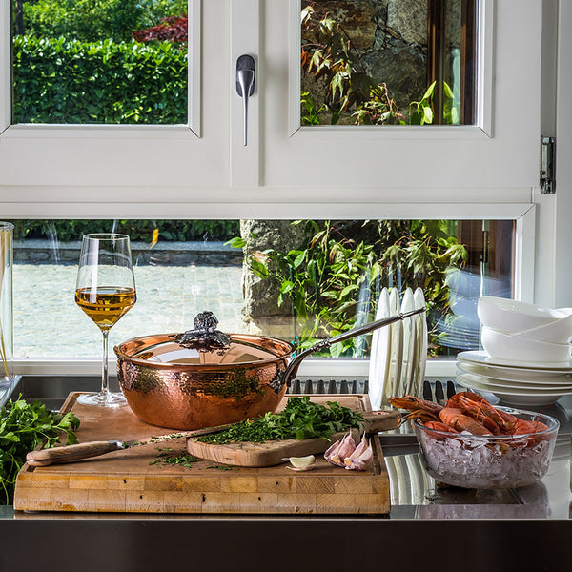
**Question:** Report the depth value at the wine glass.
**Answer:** The wine glass sits about 1.78 m away.

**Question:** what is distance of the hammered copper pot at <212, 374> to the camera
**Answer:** I'd say 1.59 m.

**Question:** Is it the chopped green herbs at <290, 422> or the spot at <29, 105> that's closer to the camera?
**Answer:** That's the chopped green herbs at <290, 422>.

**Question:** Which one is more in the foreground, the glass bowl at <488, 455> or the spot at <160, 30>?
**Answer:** Should be the glass bowl at <488, 455>.

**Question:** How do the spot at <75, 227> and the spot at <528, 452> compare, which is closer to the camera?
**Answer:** The spot at <528, 452>.

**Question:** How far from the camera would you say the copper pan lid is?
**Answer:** Estimated at 1.71 m.

